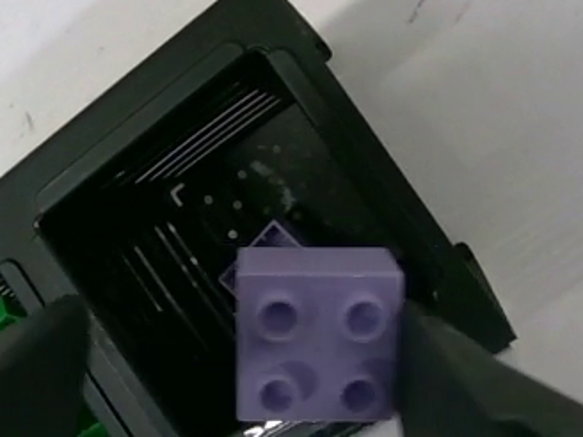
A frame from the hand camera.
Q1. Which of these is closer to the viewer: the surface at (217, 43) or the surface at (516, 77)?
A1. the surface at (217, 43)

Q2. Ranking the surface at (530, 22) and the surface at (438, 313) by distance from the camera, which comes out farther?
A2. the surface at (530, 22)

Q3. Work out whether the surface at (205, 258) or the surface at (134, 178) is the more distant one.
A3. the surface at (205, 258)

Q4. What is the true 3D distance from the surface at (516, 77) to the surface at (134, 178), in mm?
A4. 158 mm

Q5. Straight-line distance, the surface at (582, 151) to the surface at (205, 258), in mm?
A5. 154 mm

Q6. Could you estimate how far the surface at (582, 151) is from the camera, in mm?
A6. 278 mm

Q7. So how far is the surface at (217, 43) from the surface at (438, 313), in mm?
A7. 83 mm

